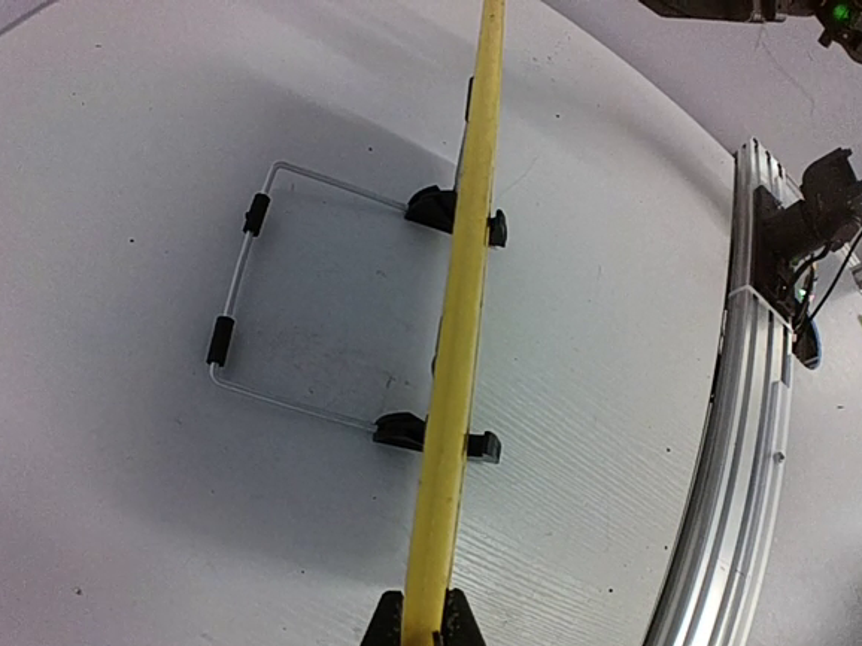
### Along the hand's up/down axis, how far is the yellow strip @ (448, 424) from the gripper's pointing line?
A. 4.4 cm up
B. 4.4 cm down
A

### How far left or right should I steer the arm to line up with the yellow strip @ (448, 424)?
0.3 cm right

